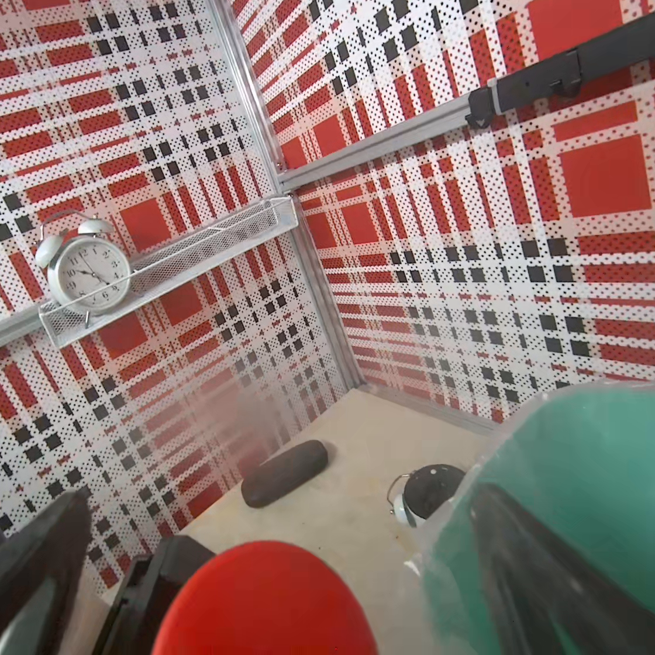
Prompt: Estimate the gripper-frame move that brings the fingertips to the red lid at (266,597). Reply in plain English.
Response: The three-part move needed to put the fingertips on the red lid at (266,597) is 0.1 inches left, 1.2 inches down and 0.0 inches forward.

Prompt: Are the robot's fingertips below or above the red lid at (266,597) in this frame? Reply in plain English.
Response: In the frame, the robot's fingertips are above the red lid at (266,597).

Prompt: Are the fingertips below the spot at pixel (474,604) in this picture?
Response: No.

